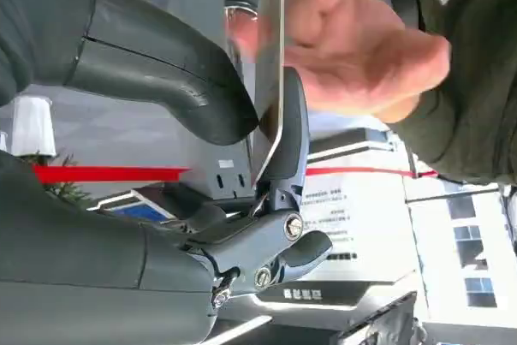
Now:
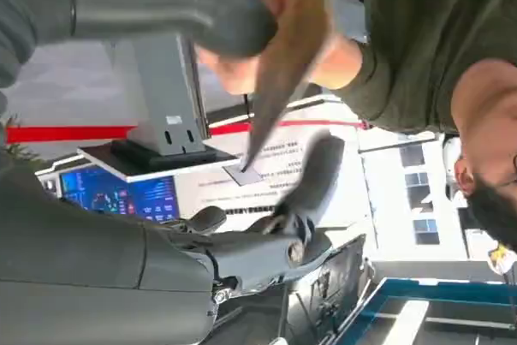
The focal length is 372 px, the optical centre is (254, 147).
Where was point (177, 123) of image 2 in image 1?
[229, 167]
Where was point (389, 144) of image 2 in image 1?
[438, 194]
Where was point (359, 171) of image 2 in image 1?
[407, 222]
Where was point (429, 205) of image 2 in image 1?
[483, 262]
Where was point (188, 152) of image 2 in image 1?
[239, 197]
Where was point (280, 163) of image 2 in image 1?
[323, 211]
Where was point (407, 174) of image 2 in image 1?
[457, 226]
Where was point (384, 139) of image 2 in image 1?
[433, 189]
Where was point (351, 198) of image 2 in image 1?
[399, 250]
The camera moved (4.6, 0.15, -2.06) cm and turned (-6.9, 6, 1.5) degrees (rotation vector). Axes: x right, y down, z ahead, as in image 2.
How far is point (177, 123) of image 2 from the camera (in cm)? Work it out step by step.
Same point in image 1: (229, 167)
Lens distortion: small
Without the rotation = (229, 167) rotated by (6.9, -6, -1.5) degrees = (189, 123)
Shift in x = 189 − 177 = 12 px
Pixels from centre = 189 − 254 = -65 px
Depth = (focal length × move right − pixels from centre × move ahead) / shift = (372 × 4.6 − (-65) × (-2.06)) / 12 = (1711.2 − 133.9) / 12 = 1577.3 / 12 = 131.4 cm
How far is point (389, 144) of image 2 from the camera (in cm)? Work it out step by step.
Same point in image 1: (438, 194)
Lens distortion: small
Without the rotation = (438, 194) rotated by (6.9, -6, -1.5) degrees = (391, 144)
Shift in x = 391 − 389 = 2 px, too small to triangulate
Depth ≈ 566.9 cm
